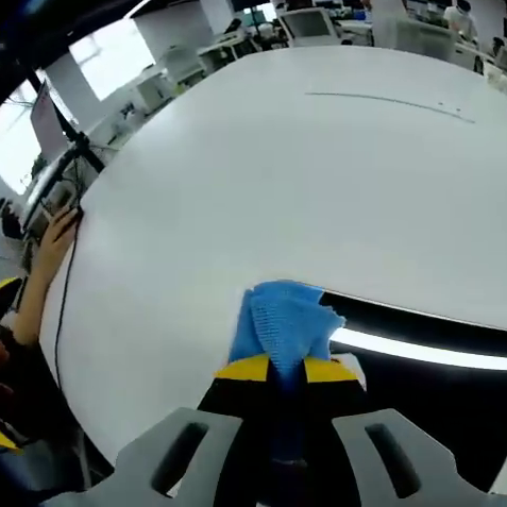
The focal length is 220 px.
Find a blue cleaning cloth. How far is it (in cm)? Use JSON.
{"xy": [285, 325], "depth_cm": 10.4}
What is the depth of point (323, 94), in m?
0.294
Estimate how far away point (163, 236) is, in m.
0.211
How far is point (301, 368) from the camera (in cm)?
9.6
